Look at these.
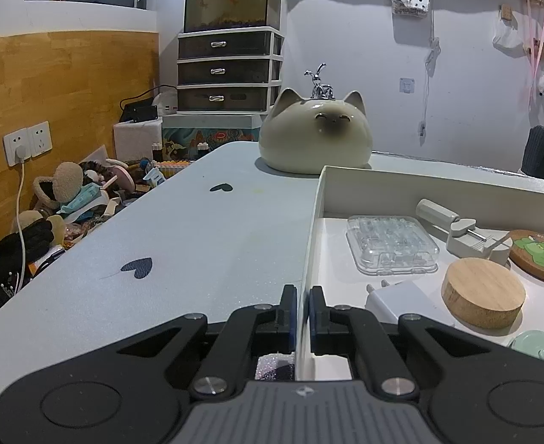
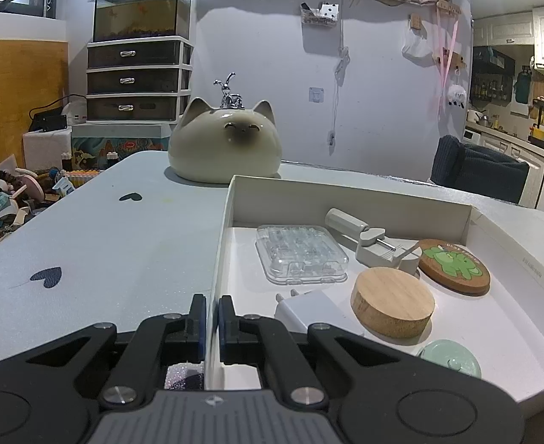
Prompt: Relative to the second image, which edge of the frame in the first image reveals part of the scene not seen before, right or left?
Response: left

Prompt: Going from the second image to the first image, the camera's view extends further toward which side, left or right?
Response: left

